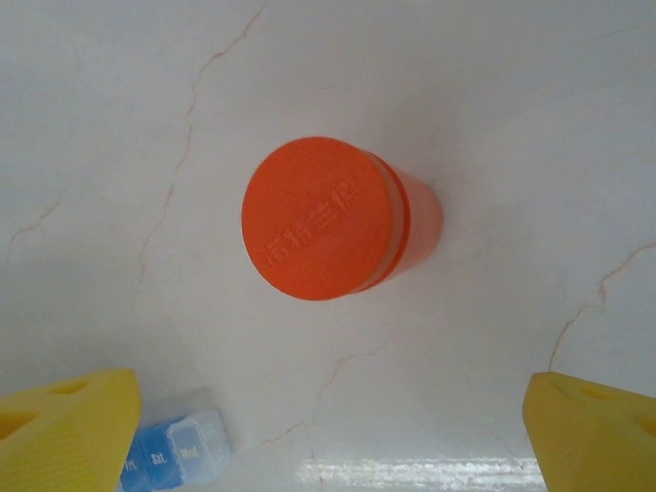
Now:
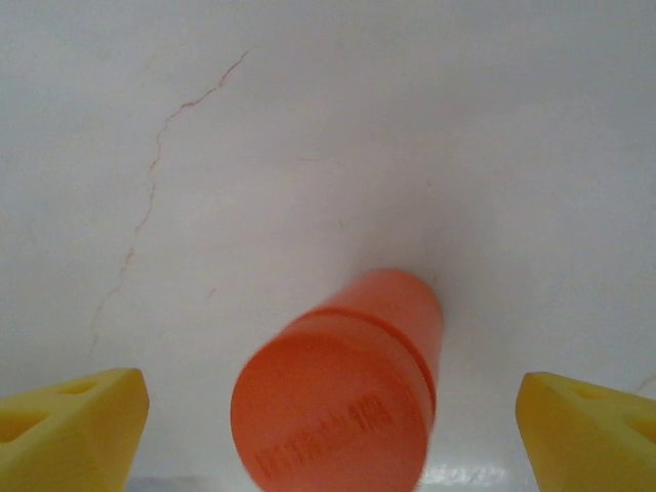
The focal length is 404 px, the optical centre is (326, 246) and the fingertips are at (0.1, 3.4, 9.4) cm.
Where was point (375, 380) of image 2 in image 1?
[351, 166]
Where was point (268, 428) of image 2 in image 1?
[270, 223]
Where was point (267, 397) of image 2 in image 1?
[269, 196]
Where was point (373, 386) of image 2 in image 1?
[350, 172]
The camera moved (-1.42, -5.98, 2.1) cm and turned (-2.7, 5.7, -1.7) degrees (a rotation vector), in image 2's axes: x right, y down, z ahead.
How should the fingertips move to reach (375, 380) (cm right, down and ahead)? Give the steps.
Same point in image 1: (351, 166)
Lens distortion: small
Without the rotation = (351, 166) rotated by (2.7, -5.7, 1.7) degrees = (313, 146)
Disparity in y = 146 - 380 = -234 px
Pixels from centre = 146 - 246 = -100 px
Depth = (focal length · move down - pixels from centre · move ahead) / disparity = (404 · (-5.98) - (-100) · 2.1) / (-234) = (-2415.92 - (-210)) / (-234) = -2205.92 / (-234) = 9.4 cm
Right of the camera = (x - centre x) · depth / focal length = (375 - 326) · 9.4 / 404 = 1.1 cm
Down from the camera = (y - centre y) · depth / focal length = (380 - 246) · 9.4 / 404 = 3.1 cm
Offset = (right, down, depth) - fingertips = (1.1, 3.1, 9.4) - (0.1, 3.4, 9.4) = (1.0, -0.3, 0.0) cm
Would closing now pinch that exact spot? yes
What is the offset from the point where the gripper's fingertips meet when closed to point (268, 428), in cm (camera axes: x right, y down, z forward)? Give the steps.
Same point in image 1: (270, 223)
Lens distortion: small
Without the rotation = (270, 223) rotated by (2.7, -5.7, 1.7) degrees = (229, 201)
Disparity in y = 201 - 428 = -227 px
Pixels from centre = 201 - 246 = -45 px
Depth = (focal length · move down - pixels from centre · move ahead) / disparity = (404 · (-5.98) - (-45) · 2.1) / (-227) = (-2415.92 - (-94.5)) / (-227) = -2321.42 / (-227) = 10.2 cm
Right of the camera = (x - centre x) · depth / focal length = (268 - 326) · 10.2 / 404 = -1.5 cm
Down from the camera = (y - centre y) · depth / focal length = (428 - 246) · 10.2 / 404 = 4.6 cm
Offset = (right, down, depth) - fingertips = (-1.5, 4.6, 10.2) - (0.1, 3.4, 9.4) = (-1.6, 1.2, 0.8) cm
Would closing now pinch that exact spot? maybe
